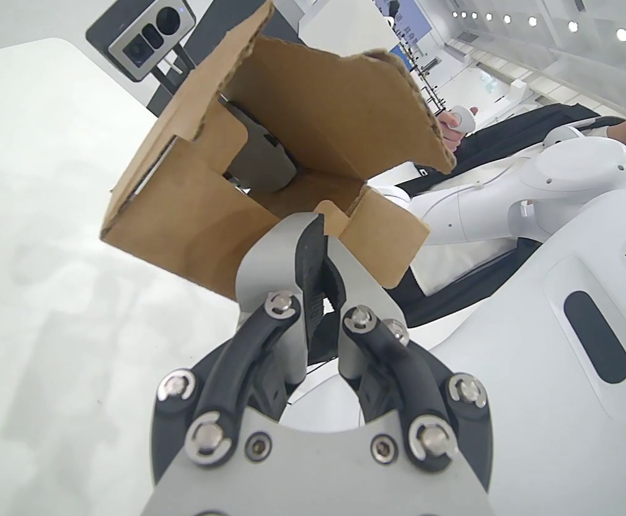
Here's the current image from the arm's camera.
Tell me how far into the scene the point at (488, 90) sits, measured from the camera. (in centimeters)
Approximately 563 cm.
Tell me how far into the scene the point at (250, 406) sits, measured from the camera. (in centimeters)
Approximately 8 cm.
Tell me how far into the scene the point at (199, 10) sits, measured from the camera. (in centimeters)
Approximately 242 cm.
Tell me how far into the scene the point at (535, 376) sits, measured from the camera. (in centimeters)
Approximately 22 cm.
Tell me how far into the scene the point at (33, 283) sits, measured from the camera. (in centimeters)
Approximately 36 cm.
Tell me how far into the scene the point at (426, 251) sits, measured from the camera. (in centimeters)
Approximately 77 cm.
